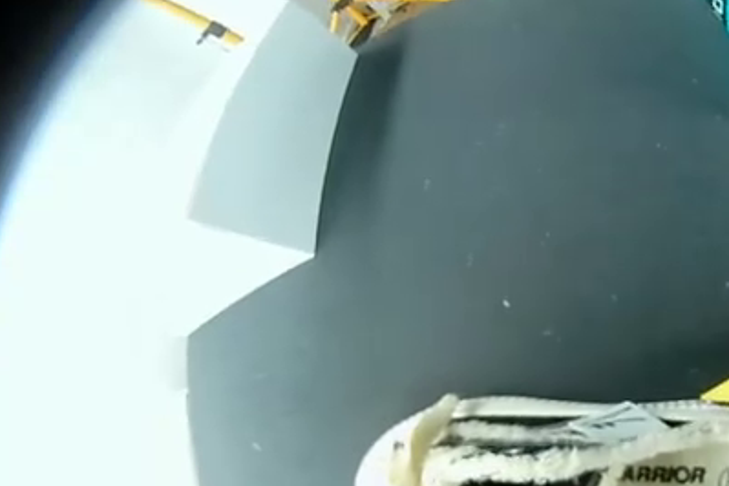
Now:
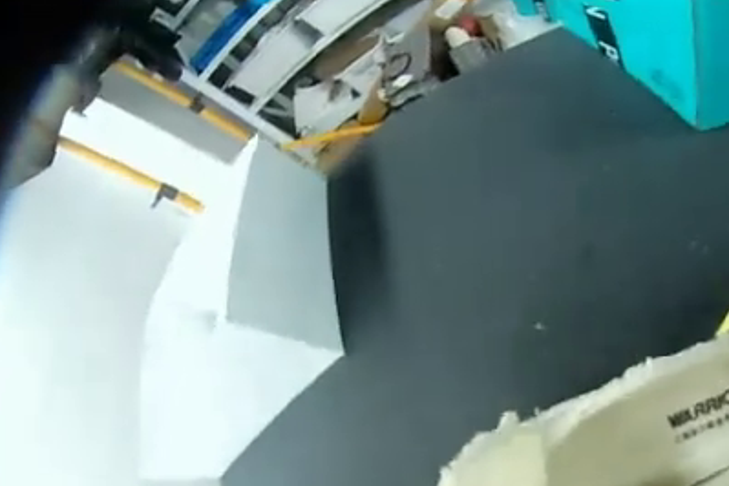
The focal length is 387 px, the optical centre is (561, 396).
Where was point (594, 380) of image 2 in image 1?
[552, 389]
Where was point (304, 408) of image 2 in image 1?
[267, 298]
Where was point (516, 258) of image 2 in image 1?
[513, 211]
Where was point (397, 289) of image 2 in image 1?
[382, 202]
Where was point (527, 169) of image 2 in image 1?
[568, 105]
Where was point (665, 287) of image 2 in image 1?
[668, 315]
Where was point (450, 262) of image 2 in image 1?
[443, 189]
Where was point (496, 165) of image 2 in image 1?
[535, 89]
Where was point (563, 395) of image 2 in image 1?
[515, 389]
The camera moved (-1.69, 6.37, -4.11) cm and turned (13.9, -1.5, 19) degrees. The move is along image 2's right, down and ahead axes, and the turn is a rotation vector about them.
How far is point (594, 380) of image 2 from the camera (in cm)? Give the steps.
Same point in image 1: (552, 389)
Lens distortion: small
Corrected for the turn = (552, 389) rotated by (-13.9, 1.5, -19) degrees = (576, 484)
Parallax in y = 484 − 380 = 104 px
Pixels from centre = 484 − 396 = 88 px
Depth = (focal length × move down − pixels from centre × move ahead) / parallax = (387 × 6.37 − 88 × (-4.11)) / 104 = (2465.19 − (-361.68)) / 104 = 2826.87 / 104 = 27.2 cm
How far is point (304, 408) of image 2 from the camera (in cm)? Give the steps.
Same point in image 1: (267, 298)
Lens distortion: too large to triangulate
Estimated depth ≈ 35.5 cm
